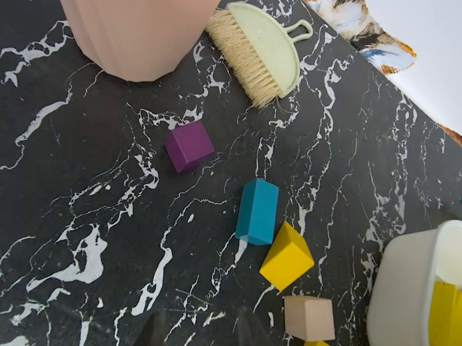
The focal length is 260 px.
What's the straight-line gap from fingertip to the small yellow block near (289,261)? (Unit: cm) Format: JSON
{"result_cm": 16.0}
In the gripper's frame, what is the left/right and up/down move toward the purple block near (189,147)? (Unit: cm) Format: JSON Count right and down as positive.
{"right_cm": -1.2, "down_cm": -0.9}
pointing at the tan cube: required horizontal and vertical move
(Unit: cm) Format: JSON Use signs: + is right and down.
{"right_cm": 8.7, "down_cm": 11.2}
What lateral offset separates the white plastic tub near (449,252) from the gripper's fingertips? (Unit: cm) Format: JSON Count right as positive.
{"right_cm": 27.3}
